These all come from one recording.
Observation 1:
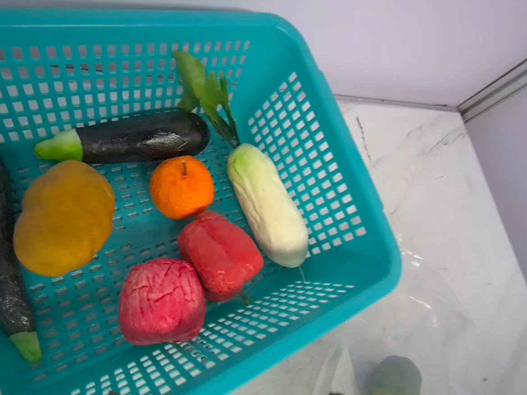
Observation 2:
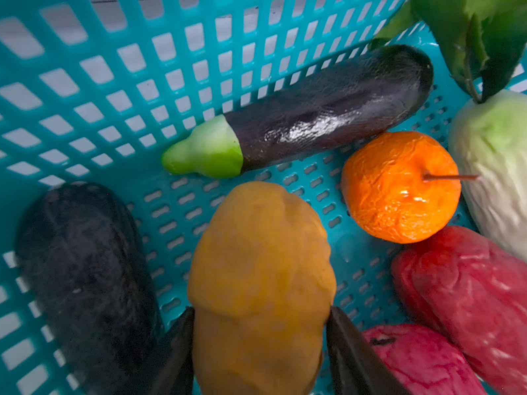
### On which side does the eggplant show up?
right

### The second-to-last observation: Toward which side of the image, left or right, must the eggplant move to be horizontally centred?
right

